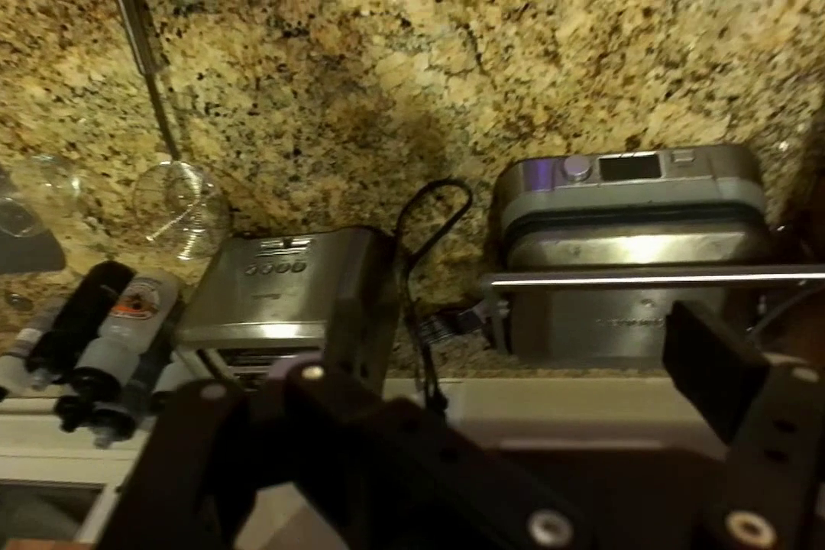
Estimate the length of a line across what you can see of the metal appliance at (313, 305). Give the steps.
Real size: about 28.9 cm
Opposite edges: (189, 303), (398, 308)
Size in pixels = sqrt((398 - 189)^2 + (308 - 303)^2) = 209 px
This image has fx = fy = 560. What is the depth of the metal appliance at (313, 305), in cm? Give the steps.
Depth = focal length * real size / size in pixels = 560 * 28.9 / 209 = 77.4 cm
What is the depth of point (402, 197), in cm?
73.6
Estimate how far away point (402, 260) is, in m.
0.815
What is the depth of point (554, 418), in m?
0.791
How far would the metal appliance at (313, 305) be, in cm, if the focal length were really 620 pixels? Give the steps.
Depth = focal length * real size / size in pixels = 620 * 28.9 / 209 = 85.7 cm
